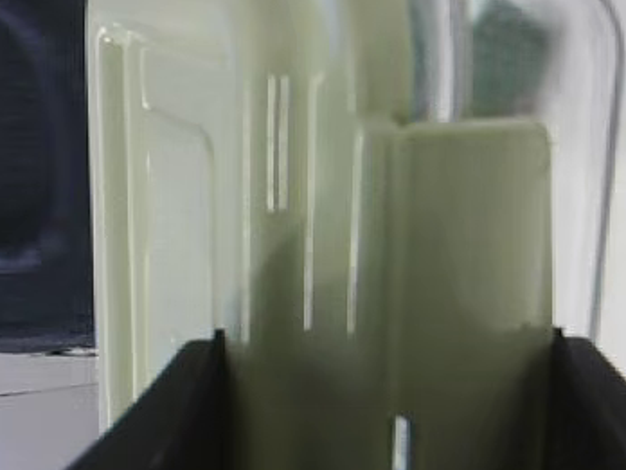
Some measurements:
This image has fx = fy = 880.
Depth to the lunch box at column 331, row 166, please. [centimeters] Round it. It's 9 cm away.
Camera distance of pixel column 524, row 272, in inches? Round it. The camera is 4 in from pixel column 524, row 272.
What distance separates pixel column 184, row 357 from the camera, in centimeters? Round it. Looks like 11 cm.
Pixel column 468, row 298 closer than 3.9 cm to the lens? no
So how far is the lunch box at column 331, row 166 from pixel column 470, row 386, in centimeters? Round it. It's about 3 cm.
